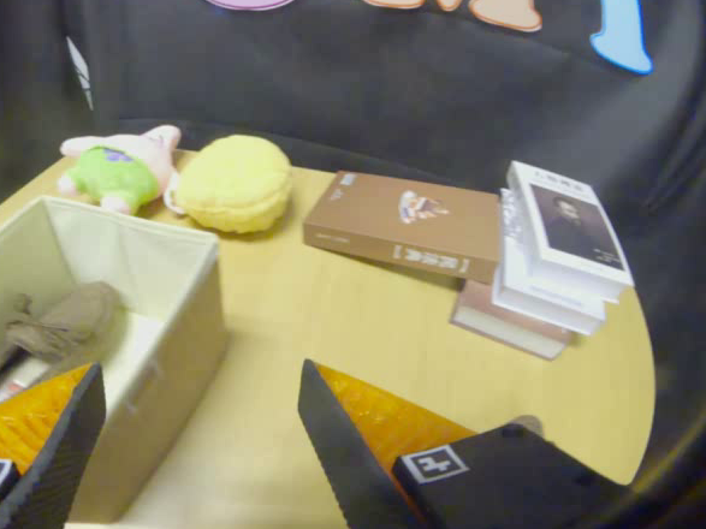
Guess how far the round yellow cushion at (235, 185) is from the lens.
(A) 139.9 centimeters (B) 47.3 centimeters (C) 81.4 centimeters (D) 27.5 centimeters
B
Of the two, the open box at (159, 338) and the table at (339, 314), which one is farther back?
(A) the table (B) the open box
A
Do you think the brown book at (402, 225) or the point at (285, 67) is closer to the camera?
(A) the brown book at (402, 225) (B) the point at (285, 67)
A
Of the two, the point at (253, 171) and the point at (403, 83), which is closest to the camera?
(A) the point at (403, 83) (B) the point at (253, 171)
B
